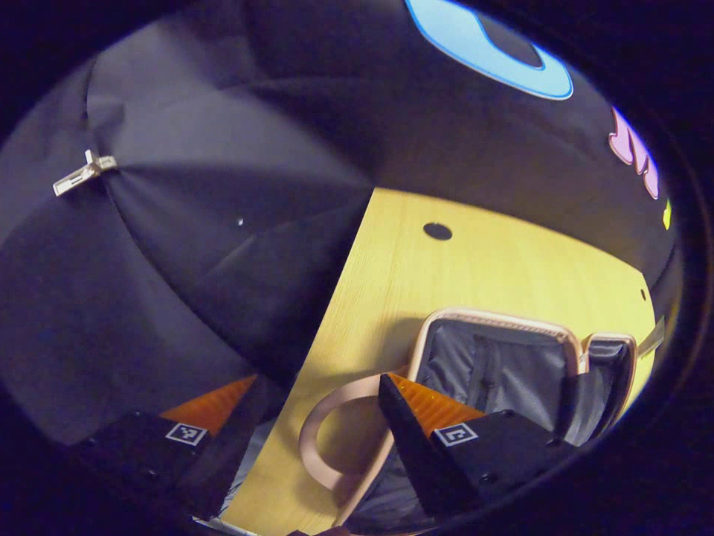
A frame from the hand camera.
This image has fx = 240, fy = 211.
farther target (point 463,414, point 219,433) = point 463,414
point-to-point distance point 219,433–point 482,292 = 0.313 m
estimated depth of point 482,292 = 0.281 m
